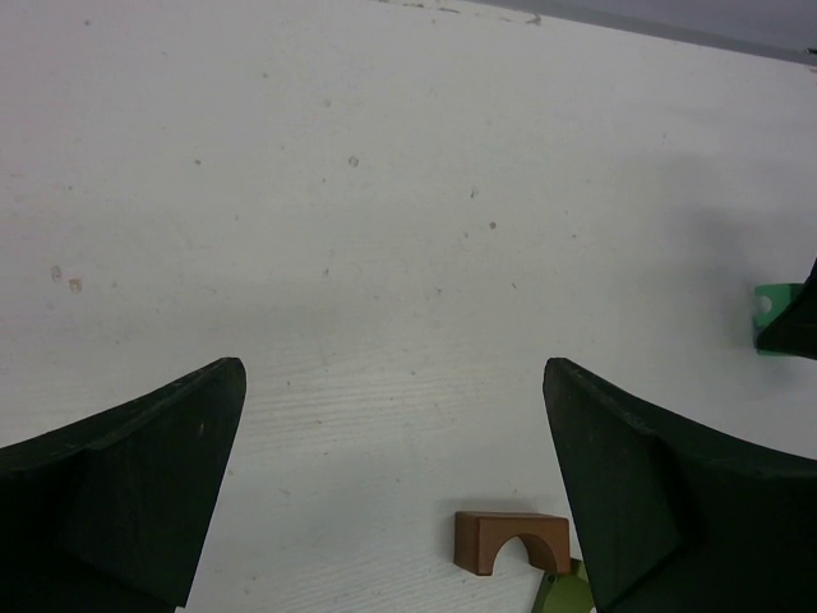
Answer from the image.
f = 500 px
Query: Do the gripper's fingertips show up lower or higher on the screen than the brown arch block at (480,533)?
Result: higher
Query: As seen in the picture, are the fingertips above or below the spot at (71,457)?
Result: above
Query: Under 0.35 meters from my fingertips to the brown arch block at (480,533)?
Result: yes
